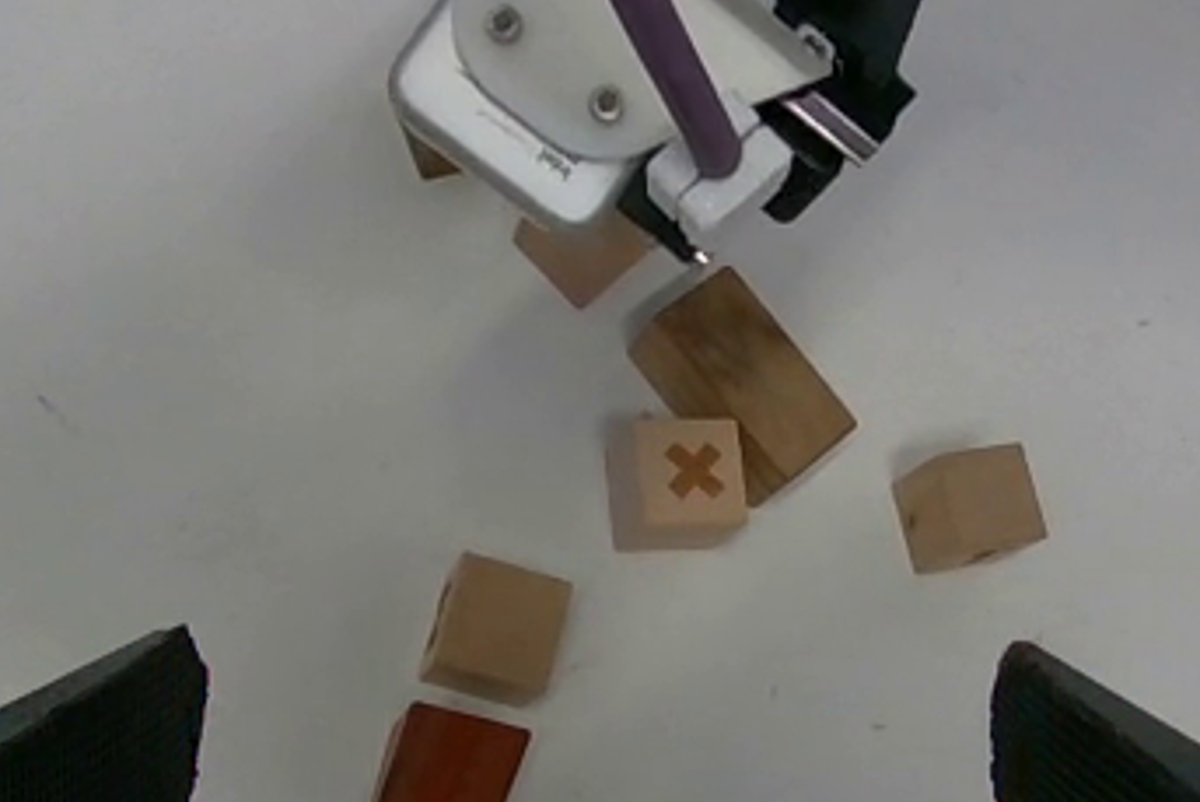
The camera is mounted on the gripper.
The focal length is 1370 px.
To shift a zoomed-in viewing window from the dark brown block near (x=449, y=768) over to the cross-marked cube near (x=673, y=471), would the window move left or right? right
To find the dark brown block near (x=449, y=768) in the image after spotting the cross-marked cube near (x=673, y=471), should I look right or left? left
